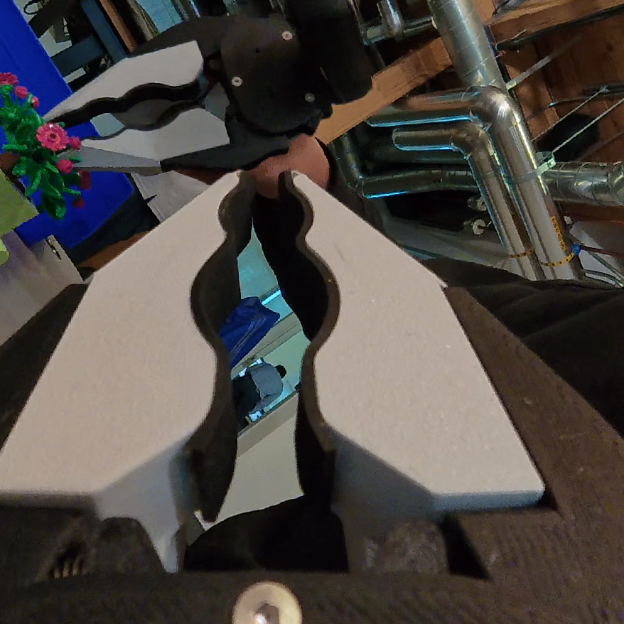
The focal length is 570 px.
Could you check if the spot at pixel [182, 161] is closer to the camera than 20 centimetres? No.
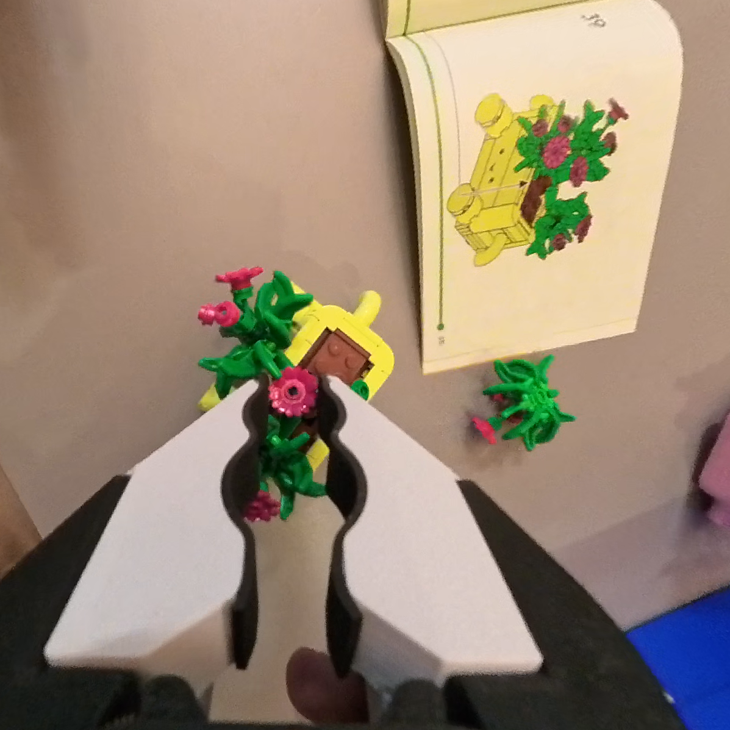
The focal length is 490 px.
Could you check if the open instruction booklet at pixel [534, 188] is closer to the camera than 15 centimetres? No.
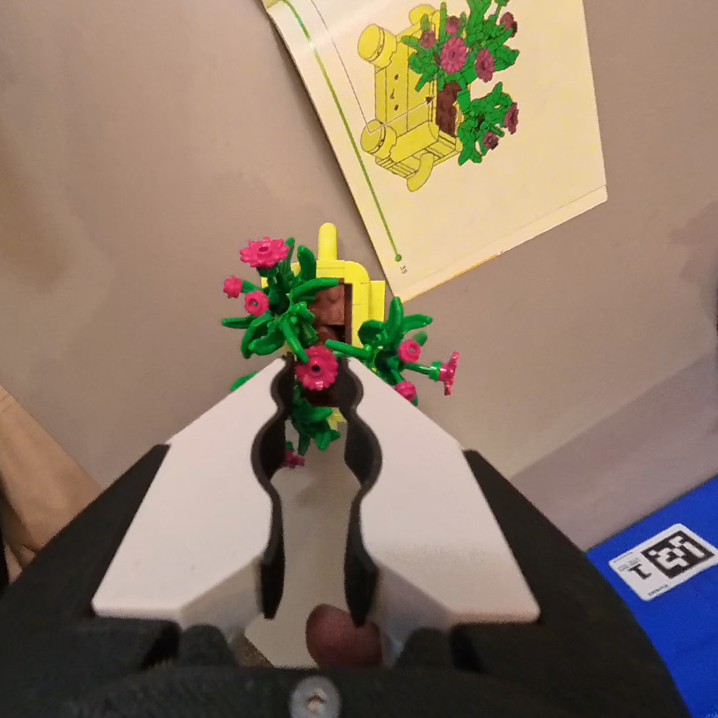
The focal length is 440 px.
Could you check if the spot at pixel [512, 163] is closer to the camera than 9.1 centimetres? No.
